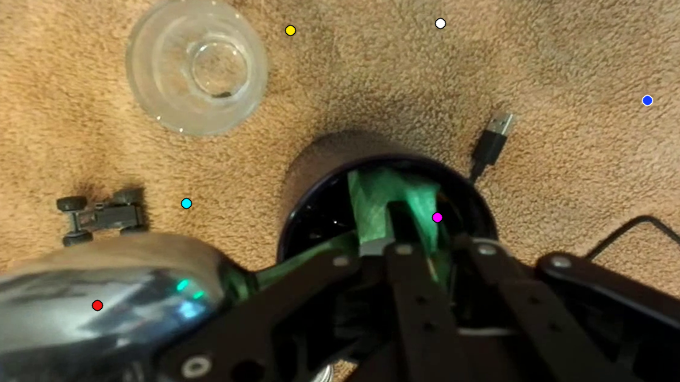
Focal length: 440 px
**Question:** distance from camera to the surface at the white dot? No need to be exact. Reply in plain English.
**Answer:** I'd say 0.23 m.

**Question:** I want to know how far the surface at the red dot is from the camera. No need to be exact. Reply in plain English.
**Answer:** Depth: 0.09 m.

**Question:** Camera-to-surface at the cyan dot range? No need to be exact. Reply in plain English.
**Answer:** Roughly 0.23 m from the viewpoint.

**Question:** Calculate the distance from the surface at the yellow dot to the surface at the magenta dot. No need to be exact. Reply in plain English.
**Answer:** Roughly 0.13 m.

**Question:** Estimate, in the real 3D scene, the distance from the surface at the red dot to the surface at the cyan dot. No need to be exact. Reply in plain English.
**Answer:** I get 0.15 m.

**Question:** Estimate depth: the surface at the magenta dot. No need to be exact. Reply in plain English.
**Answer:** About 0.15 m from the camera.

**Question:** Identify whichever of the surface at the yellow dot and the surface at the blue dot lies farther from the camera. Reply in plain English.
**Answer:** It would be the surface at the blue dot.

